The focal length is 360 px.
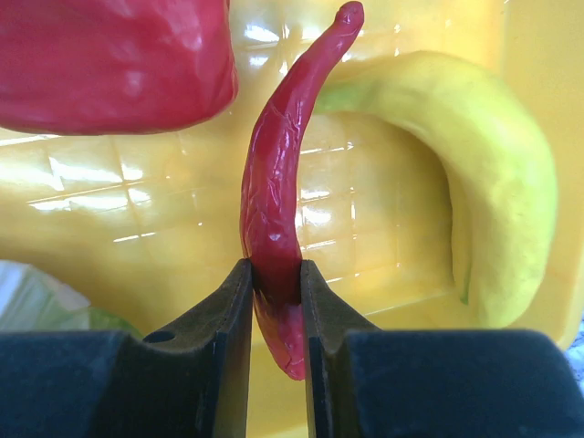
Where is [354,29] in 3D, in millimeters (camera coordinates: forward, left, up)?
(122, -21, 66)

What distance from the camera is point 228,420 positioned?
63 mm

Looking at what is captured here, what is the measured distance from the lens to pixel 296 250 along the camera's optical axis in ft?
0.432

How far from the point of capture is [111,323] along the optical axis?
0.158m

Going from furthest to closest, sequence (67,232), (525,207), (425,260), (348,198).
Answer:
(425,260) → (348,198) → (67,232) → (525,207)

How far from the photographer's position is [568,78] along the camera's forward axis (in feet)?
0.515

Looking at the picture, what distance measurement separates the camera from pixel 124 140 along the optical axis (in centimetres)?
15.9

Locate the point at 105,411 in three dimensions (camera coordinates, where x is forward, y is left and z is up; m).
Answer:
(0.030, 0.016, -0.016)

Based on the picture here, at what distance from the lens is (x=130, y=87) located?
10.0 centimetres

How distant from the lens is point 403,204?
0.207m

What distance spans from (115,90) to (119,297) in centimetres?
12.1

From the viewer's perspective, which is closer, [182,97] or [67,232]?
[182,97]

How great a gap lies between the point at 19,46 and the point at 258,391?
111 millimetres

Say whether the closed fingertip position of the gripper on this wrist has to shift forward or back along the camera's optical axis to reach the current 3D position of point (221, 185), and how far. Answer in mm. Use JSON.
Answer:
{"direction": "forward", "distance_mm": 28}

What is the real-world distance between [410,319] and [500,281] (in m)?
0.075

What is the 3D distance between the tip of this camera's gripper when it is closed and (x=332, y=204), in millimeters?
61

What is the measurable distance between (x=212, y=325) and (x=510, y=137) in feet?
0.386

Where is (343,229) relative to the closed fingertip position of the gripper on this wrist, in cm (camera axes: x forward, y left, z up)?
(5.4, -3.4, 1.5)

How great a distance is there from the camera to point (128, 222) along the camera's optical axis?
172 mm

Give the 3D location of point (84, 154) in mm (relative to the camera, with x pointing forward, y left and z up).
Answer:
(157, 93, 29)

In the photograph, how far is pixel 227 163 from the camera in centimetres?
17.4

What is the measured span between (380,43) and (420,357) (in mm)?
172

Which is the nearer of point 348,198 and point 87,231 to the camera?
point 87,231

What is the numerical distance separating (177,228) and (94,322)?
0.182 ft

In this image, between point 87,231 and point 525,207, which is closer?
point 525,207

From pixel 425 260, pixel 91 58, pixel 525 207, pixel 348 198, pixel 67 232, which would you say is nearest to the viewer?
pixel 91 58

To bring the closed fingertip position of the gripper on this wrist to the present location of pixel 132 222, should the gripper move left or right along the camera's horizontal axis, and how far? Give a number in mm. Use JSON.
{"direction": "left", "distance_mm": 72}
